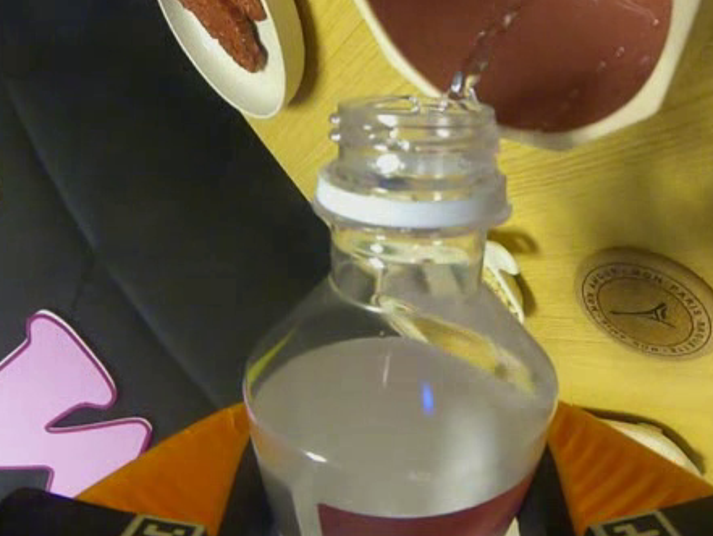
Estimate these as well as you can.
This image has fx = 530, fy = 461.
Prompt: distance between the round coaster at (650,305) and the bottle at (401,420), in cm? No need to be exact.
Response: ~27 centimeters

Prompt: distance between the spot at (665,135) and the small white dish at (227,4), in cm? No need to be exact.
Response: ~34 centimeters

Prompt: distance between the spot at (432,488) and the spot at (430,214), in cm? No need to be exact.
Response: ~6 centimeters

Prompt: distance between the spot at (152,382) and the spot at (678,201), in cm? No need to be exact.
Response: ~56 centimeters

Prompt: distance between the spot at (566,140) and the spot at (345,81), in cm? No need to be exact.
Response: ~29 centimeters

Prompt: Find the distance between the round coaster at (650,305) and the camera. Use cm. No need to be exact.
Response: ~30 centimeters

